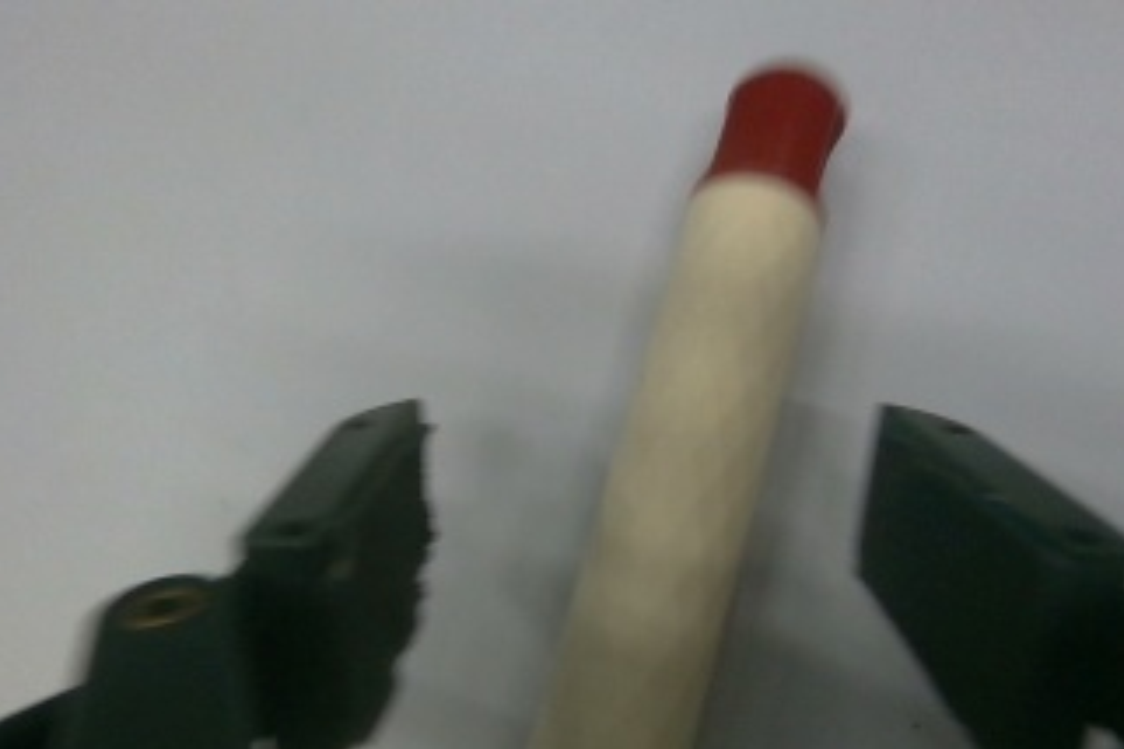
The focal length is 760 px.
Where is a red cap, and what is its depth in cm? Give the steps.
Location: (786, 113)
Opposite edges: (728, 114), (832, 147)
Span in pixels = √((832 - 728)² + (147 - 114)²) = 109 px
Real span ≈ 1.7 cm
Distance = focal length × real span / span in pixels = 760 × 1.7 / 109 = 11.9 cm
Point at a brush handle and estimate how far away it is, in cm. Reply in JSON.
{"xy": [618, 719], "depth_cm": 8.1}
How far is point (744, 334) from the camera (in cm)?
10.9
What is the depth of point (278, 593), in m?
0.066
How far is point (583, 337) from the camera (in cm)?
13.9
